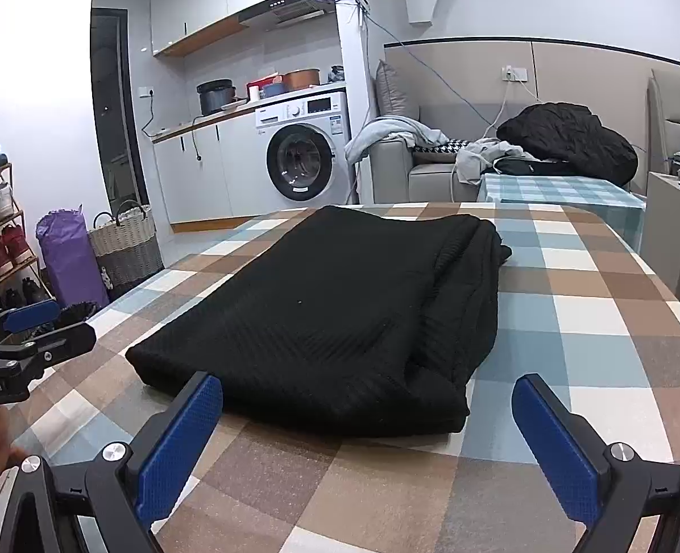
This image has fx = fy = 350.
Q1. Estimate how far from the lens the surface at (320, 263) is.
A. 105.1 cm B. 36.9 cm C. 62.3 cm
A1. B. 36.9 cm

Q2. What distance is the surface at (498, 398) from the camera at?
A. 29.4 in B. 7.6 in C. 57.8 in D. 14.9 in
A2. B. 7.6 in

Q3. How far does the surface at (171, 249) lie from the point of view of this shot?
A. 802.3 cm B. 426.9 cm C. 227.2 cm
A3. C. 227.2 cm

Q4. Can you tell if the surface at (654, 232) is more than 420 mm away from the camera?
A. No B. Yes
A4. B. Yes

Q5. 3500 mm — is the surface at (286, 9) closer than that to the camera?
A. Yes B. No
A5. A. Yes

